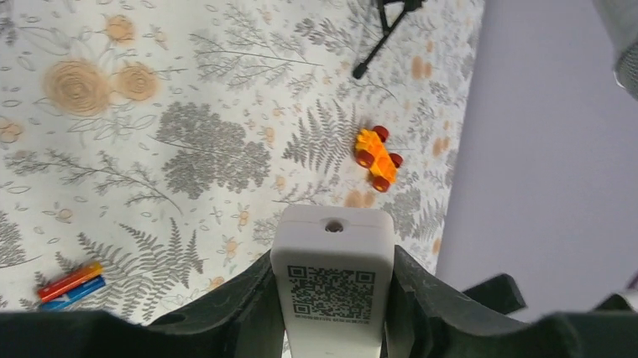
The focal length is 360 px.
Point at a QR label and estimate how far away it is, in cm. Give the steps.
Position in the image: (332, 293)
Opposite edges: (291, 291), (372, 298)
Apparent span = sqrt((372 - 291)**2 + (298 - 291)**2) = 81 px
True span ~ 2.6 cm
Depth = focal length * true span / apparent span = 360 * 2.6 / 81 = 11.6 cm
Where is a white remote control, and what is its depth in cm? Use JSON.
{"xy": [332, 246], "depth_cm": 10.3}
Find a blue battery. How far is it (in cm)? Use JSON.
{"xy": [78, 293], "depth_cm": 28.1}
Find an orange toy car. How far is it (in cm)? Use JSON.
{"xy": [382, 163], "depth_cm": 54.8}
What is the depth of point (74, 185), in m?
0.27
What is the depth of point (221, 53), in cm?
33.8
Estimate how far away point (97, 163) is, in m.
0.28
